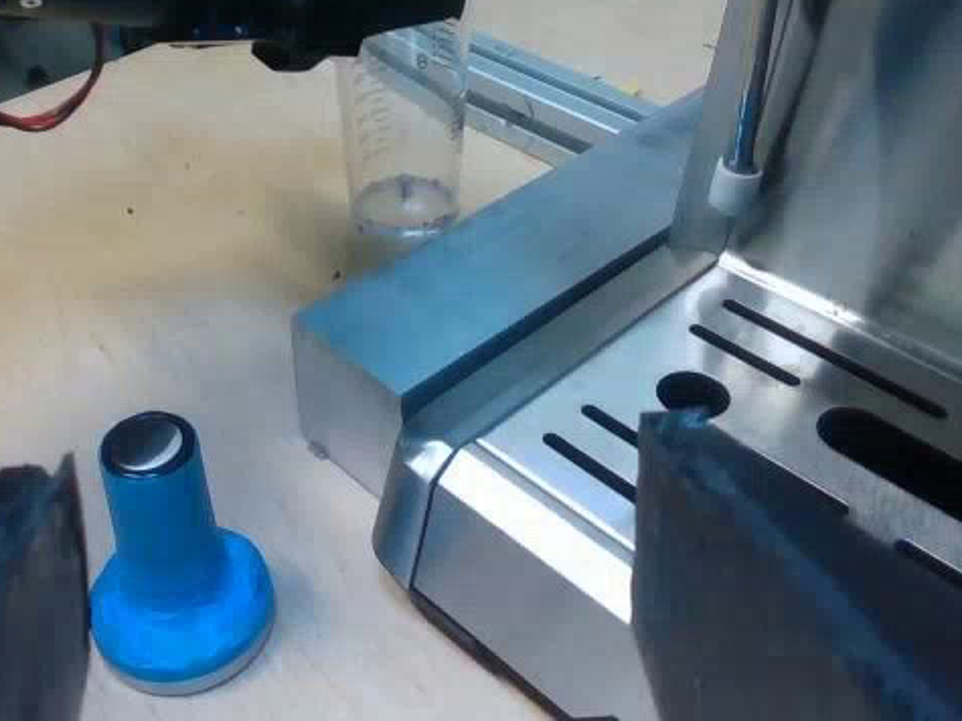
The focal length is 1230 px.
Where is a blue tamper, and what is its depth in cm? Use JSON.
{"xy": [175, 559], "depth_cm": 31.9}
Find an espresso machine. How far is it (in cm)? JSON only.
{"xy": [800, 357], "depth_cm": 34.0}
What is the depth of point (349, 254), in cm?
48.8
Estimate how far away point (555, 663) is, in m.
0.304
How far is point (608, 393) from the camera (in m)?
0.333
